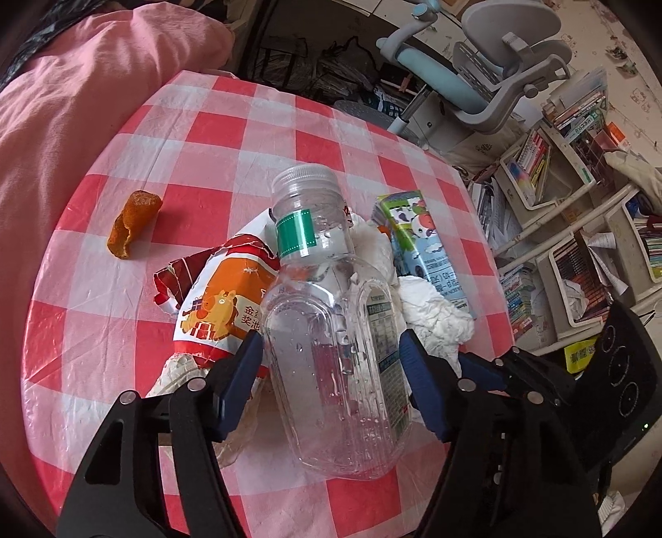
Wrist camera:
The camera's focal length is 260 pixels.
In this picture, how far from the camera is pixel 431,436, in centimeters? A rough figure will do. Number only. 16
Which lies at the greater depth: the snack wrapper at 219,306 or pixel 173,159? pixel 173,159
Compare the depth of the checked table at 207,124 and pixel 345,428; which is closer to the camera? pixel 345,428
